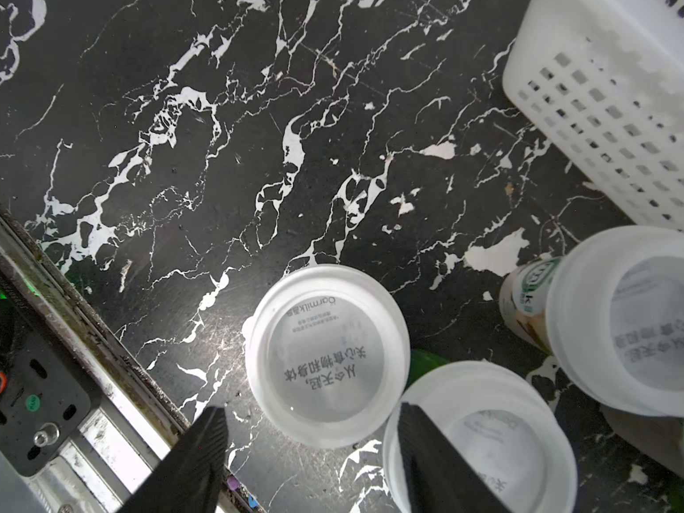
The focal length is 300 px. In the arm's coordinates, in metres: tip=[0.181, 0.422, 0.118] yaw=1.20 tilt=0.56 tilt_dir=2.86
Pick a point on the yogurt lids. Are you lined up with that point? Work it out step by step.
Yogurt lids: pixel (326, 354)
Where the gripper would land: (318, 383)
Gap right in the image ≈ 0.003 m
Gap up in the image ≈ 0.012 m
Image right, in the arm's axes = (cos(yaw), sin(yaw)) = (cos(1.20), sin(1.20)) = (0.362, 0.932)
Image up, in the arm's axes = (-sin(yaw), cos(yaw)) = (-0.932, 0.362)
Move = gap right × image right + gap up × image up = 0.003 × (0.362, 0.932) + 0.012 × (-0.932, 0.362) = (-0.010, 0.007) m
New position = tip + move = (0.181, 0.422) + (-0.010, 0.007) = (0.171, 0.429) m
Length of the move = √((-0.010)² + 0.007²) = 0.012 m
Lined up (within 0.02 m)? 0.012 < 0.02, so yes
